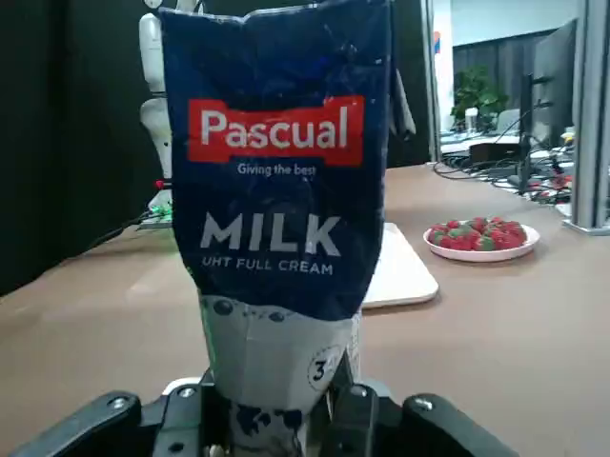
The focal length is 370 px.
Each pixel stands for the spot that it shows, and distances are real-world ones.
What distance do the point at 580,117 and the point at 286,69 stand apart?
2.324 feet

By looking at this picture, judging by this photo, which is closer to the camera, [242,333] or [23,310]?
[242,333]

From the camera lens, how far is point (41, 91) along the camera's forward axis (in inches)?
37.13

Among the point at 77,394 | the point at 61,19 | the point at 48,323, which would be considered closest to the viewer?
the point at 77,394

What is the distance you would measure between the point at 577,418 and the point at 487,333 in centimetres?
12.5

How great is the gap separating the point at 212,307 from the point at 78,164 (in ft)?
3.791

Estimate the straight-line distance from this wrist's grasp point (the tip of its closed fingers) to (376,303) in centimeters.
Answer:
34.8

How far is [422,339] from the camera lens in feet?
1.345

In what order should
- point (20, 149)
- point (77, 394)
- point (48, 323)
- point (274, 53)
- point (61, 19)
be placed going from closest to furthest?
point (274, 53)
point (77, 394)
point (48, 323)
point (20, 149)
point (61, 19)

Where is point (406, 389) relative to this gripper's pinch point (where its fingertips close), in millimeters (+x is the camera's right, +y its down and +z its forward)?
(101, 92, 182)

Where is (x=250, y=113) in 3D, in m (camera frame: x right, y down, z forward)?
(-0.014, -0.028, 0.089)

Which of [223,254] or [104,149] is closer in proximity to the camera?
[223,254]

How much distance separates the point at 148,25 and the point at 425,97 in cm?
116.9

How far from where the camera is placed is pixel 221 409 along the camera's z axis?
0.108 metres

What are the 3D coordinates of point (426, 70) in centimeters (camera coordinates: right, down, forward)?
(53.4, -70.8, 163.0)

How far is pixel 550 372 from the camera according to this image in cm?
33.1

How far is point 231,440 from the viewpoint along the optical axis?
0.107 meters

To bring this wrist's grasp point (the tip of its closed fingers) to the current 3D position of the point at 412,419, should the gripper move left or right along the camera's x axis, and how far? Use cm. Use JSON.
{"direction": "right", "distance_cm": 3.6}

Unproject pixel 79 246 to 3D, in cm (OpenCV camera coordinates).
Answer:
(-62.6, 4.5, 101.2)

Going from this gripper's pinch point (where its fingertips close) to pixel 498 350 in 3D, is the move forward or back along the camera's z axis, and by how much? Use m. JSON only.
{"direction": "forward", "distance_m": 0.216}

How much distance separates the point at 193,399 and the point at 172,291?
581mm

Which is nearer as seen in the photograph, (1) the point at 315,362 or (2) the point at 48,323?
(1) the point at 315,362

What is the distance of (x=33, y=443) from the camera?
0.287ft

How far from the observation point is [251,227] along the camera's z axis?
3.60 inches

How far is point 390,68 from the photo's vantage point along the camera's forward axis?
84 millimetres

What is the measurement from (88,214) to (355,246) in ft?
3.817

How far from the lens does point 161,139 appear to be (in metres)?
1.137
